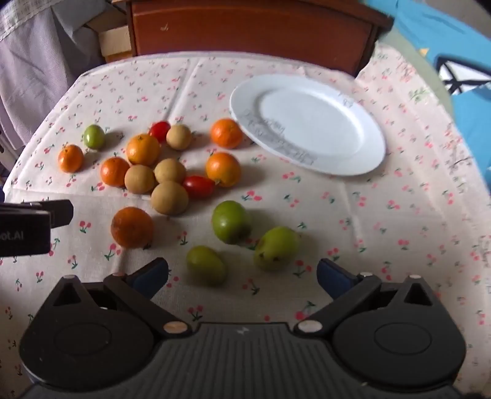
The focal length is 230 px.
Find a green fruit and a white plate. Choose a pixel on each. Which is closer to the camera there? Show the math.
Green fruit: pixel (230, 219), depth ≈ 16.2 cm
White plate: pixel (299, 118), depth ≈ 26.6 cm
Comparison: 16.2 < 26.6
Closer to the camera: green fruit
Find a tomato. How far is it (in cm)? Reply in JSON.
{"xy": [200, 187], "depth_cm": 18.9}
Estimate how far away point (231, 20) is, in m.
0.29
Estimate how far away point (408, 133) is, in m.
0.26
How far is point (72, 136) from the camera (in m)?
0.23
